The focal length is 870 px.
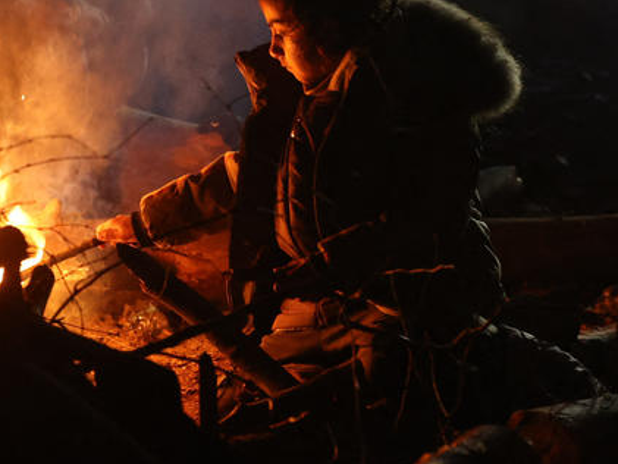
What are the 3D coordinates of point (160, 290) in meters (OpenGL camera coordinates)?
(-0.76, -0.29, -4.35)

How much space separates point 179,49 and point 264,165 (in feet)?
19.2

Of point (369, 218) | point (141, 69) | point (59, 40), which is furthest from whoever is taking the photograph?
point (141, 69)

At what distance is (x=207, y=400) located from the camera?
12.0 feet

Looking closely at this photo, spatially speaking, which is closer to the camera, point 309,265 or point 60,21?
point 309,265

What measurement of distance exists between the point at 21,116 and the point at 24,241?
15.3 ft

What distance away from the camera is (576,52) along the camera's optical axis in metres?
14.1

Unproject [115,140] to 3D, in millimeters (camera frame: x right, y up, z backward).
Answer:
(-1797, 850, -7848)

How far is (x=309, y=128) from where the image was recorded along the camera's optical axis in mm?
4169

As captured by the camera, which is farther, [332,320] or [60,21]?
[60,21]

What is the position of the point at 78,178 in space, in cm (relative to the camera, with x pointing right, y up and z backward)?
(-199, 46, -727)

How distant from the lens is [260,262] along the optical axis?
4736 mm

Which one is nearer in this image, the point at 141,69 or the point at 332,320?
the point at 332,320

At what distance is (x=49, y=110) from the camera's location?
7.49 metres

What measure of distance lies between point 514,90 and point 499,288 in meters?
1.04

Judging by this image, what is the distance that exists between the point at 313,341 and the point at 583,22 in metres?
11.8

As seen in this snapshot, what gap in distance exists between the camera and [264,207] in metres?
4.34

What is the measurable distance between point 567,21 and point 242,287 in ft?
38.4

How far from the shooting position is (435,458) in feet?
10.1

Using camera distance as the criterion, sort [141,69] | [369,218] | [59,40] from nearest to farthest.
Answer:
[369,218]
[59,40]
[141,69]

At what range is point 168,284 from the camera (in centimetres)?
434

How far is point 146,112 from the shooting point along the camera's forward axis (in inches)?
330

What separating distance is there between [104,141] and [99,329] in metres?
2.13
